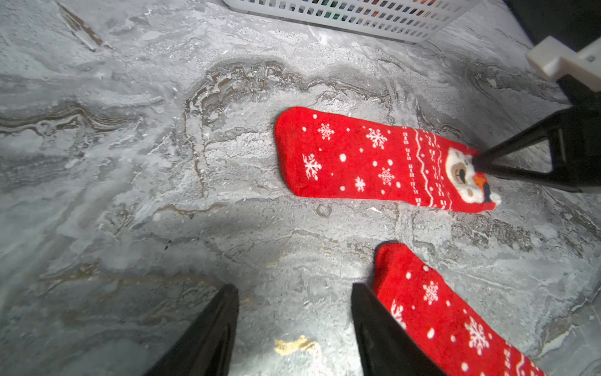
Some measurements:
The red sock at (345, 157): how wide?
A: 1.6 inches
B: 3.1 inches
B

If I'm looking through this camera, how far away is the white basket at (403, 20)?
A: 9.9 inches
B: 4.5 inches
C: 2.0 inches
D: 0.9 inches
A

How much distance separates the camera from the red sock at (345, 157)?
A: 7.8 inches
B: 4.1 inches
A

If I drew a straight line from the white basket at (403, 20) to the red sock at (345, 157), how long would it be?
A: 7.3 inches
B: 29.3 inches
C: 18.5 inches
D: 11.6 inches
A

